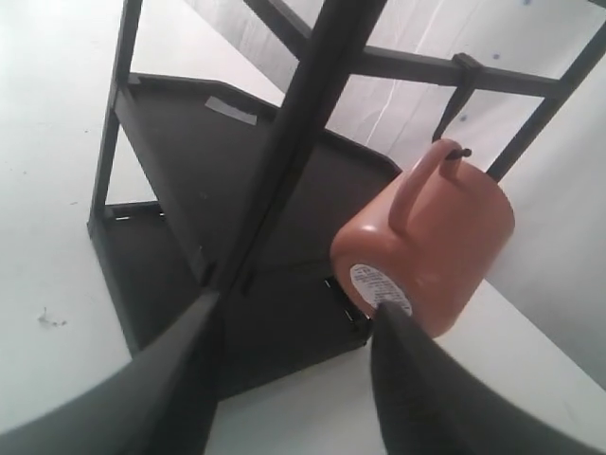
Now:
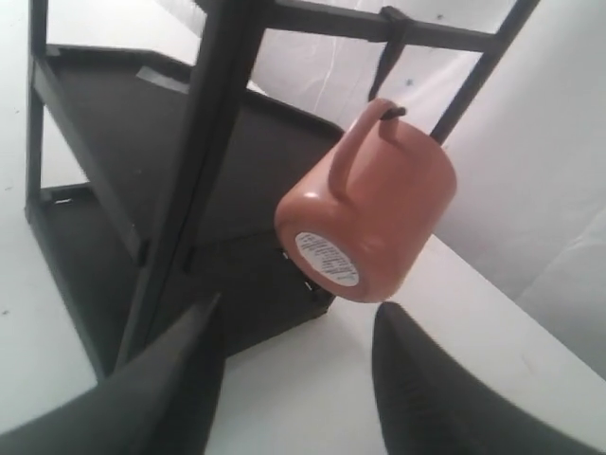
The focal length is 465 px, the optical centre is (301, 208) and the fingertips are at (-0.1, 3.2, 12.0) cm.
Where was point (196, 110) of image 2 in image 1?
[276, 144]
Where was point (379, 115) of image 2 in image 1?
[444, 155]
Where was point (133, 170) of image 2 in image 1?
[200, 194]
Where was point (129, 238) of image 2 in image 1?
[194, 259]
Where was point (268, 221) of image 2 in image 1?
[322, 250]
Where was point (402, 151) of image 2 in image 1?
[462, 190]
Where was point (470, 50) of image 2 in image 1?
[535, 95]
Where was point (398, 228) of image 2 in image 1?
[454, 266]
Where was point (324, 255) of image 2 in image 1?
[377, 288]
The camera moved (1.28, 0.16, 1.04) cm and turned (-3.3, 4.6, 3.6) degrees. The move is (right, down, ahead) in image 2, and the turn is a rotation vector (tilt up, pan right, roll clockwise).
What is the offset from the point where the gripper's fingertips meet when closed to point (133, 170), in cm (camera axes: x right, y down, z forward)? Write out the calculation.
In image 1: (200, 194)
Lens distortion: small
Without the rotation = (200, 194) rotated by (3.3, -4.6, -3.6) degrees = (158, 174)
Shift in x = 158 - 133 = 25 px
Pixels from centre = 158 - 301 = -143 px
Depth = (focal length * move right - pixels from centre * move ahead) / shift = (465 * 1.28 - (-143) * 1.04) / 25 = (595.2 - (-148.72)) / 25 = 743.92 / 25 = 29.8 cm
Right of the camera = (x - centre x) * depth / focal length = (133 - 301) * 29.8 / 465 = -10.8 cm
Down from the camera = (y - centre y) * depth / focal length = (170 - 208) * 29.8 / 465 = -2.4 cm
Offset = (right, down, depth) - fingertips = (-10.8, -2.4, 29.8) - (-0.1, 3.2, 12.0) = (-10.7, -5.6, 17.8) cm
Between the fingers? no
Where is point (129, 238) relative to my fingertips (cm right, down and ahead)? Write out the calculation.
In image 1: (194, 259)
Lens distortion: small
Without the rotation = (194, 259) rotated by (3.3, -4.6, -3.6) degrees = (157, 241)
Shift in x = 157 - 129 = 28 px
Pixels from centre = 157 - 301 = -144 px
Depth = (focal length * move right - pixels from centre * move ahead) / shift = (465 * 1.28 - (-144) * 1.04) / 28 = (595.2 - (-149.76)) / 28 = 744.96 / 28 = 26.6 cm
Right of the camera = (x - centre x) * depth / focal length = (129 - 301) * 26.6 / 465 = -9.8 cm
Down from the camera = (y - centre y) * depth / focal length = (238 - 208) * 26.6 / 465 = 1.7 cm
Offset = (right, down, depth) - fingertips = (-9.8, 1.7, 26.6) - (-0.1, 3.2, 12.0) = (-9.7, -1.5, 14.6) cm
Between the fingers? no
